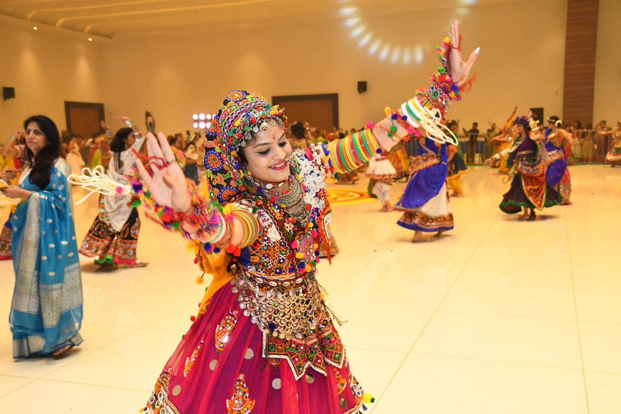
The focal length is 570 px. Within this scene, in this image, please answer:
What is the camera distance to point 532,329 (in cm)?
354

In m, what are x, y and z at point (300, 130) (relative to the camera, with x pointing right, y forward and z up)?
(-0.12, 7.02, 0.93)

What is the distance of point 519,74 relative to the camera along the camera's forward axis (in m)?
16.8

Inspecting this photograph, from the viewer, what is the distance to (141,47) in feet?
67.2

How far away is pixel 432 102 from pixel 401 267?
11.3 feet

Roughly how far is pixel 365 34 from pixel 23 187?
16056 millimetres

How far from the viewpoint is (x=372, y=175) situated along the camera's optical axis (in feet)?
28.6

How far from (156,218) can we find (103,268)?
4.42 metres

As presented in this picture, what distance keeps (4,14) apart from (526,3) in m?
14.5

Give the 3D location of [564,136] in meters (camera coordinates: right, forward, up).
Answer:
(3.62, 8.15, 1.01)

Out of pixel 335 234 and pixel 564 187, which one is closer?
pixel 335 234

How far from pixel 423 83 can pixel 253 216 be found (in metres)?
16.9

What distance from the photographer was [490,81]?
17109mm

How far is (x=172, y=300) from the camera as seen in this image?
14.3 ft

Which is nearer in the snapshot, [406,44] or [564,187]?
[564,187]

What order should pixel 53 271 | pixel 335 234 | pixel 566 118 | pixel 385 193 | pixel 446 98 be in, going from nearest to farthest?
pixel 446 98
pixel 53 271
pixel 335 234
pixel 385 193
pixel 566 118

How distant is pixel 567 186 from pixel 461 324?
592cm

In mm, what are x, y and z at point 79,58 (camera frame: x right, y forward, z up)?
(-8048, 19938, 5150)

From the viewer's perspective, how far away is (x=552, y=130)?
8.34m

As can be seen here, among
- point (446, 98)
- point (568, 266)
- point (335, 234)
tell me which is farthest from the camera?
point (335, 234)

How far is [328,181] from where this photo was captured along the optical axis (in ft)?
43.2

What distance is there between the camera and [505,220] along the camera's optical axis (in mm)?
7461

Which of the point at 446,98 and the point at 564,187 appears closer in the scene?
the point at 446,98
